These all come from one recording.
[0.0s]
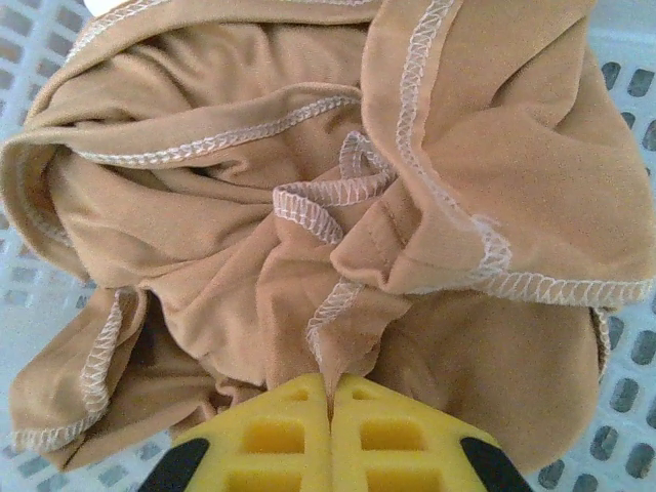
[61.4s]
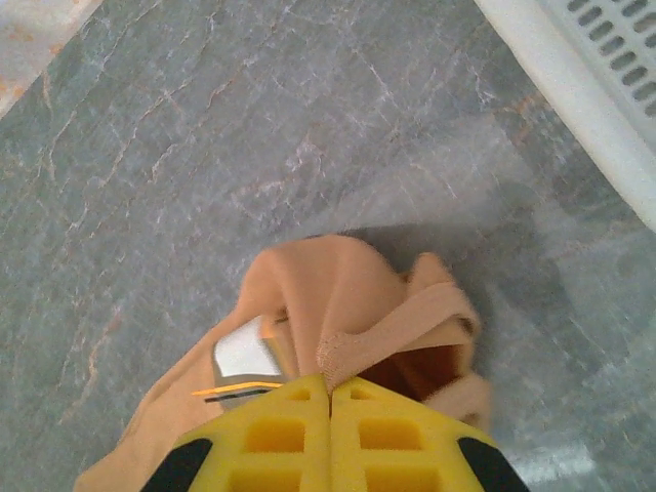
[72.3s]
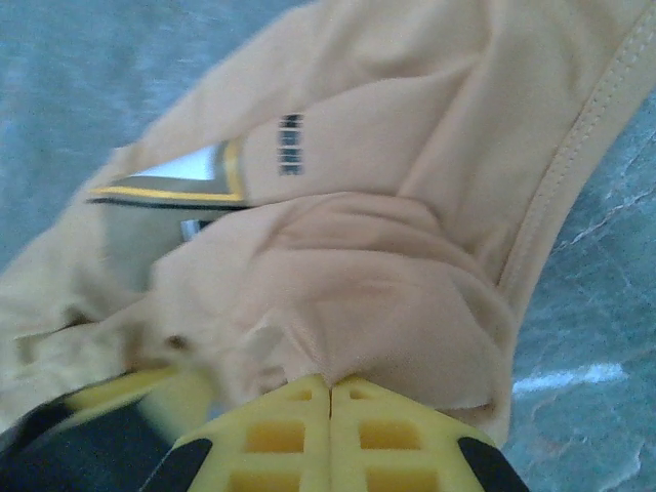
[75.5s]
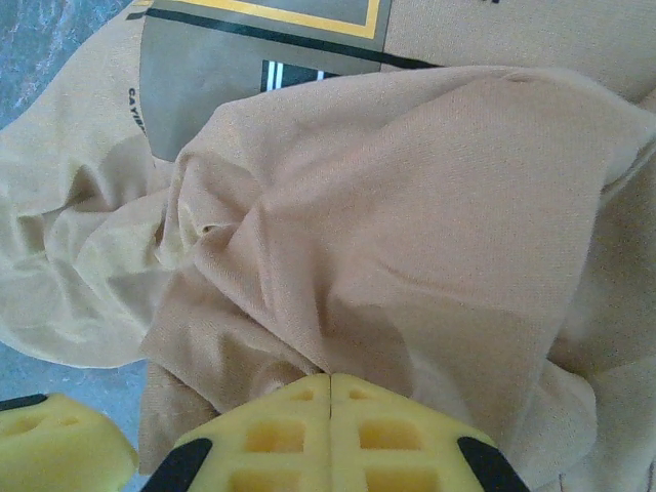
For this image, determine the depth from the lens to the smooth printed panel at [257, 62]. approximately 12.3 cm
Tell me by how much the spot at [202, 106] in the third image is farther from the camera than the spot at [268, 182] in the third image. approximately 3.9 cm
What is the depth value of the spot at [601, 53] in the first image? approximately 13.2 cm
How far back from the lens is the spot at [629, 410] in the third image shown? approximately 15.2 cm
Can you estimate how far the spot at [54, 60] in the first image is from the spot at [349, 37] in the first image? approximately 11.7 cm
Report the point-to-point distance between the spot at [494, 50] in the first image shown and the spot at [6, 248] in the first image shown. approximately 19.0 cm
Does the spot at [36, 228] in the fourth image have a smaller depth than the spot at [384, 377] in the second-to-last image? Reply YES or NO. NO
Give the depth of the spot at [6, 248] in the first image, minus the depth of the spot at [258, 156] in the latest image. 4.0 cm
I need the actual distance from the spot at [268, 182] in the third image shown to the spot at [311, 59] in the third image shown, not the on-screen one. approximately 5.4 cm
